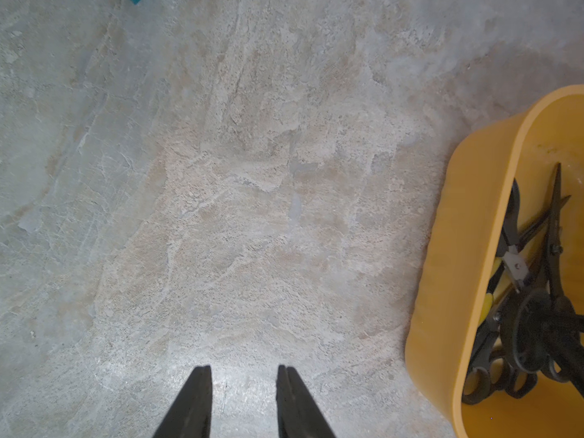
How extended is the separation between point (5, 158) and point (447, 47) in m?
0.352

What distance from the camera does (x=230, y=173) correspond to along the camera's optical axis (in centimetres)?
20.7

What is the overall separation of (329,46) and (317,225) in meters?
0.134

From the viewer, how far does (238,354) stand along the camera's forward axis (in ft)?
0.709

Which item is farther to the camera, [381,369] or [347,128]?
[381,369]

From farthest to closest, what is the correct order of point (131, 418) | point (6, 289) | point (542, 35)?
point (542, 35), point (131, 418), point (6, 289)

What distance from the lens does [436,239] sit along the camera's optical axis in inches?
9.67

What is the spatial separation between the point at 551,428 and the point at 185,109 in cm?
38.1

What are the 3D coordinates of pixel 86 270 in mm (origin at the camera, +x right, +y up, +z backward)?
(-153, -36, -180)

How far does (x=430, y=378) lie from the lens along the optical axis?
219 millimetres

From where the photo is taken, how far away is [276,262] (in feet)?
0.726

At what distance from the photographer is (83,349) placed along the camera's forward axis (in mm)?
182

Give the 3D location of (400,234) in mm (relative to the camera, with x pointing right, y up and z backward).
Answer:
(89, -12, -251)

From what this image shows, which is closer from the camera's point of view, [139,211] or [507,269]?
[139,211]

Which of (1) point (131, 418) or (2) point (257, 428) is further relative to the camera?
(2) point (257, 428)

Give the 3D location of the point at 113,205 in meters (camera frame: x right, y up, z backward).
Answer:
(-0.133, 0.010, -0.183)

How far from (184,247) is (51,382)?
0.136m

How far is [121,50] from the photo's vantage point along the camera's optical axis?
0.589ft

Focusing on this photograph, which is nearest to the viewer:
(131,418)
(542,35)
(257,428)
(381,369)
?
(131,418)

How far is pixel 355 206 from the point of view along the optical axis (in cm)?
23.8

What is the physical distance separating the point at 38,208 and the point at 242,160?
15.2 cm

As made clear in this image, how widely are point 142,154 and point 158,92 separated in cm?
4.4

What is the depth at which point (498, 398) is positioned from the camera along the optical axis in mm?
284
